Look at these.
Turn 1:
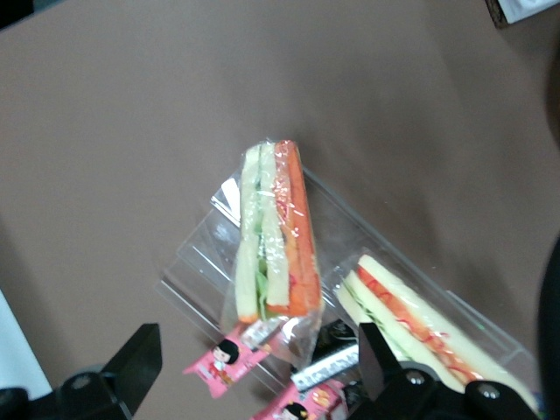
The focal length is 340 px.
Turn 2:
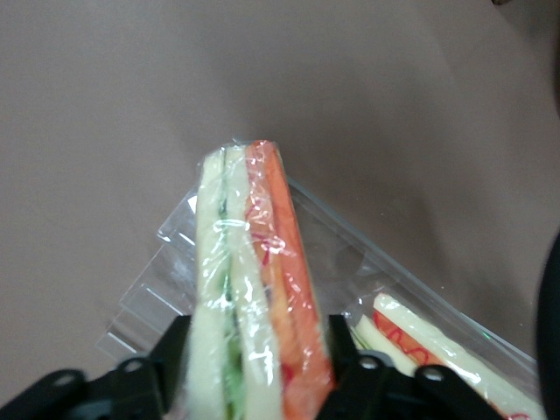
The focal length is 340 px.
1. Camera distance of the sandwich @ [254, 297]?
~13.1 cm
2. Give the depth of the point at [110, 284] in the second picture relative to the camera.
~35.3 cm
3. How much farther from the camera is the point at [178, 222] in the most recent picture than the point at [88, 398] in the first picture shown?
26.3 cm
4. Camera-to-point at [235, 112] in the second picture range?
~34.4 cm
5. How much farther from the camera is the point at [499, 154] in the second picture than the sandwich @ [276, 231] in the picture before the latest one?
14.0 cm
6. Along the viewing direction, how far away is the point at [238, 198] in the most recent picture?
~16.6 cm
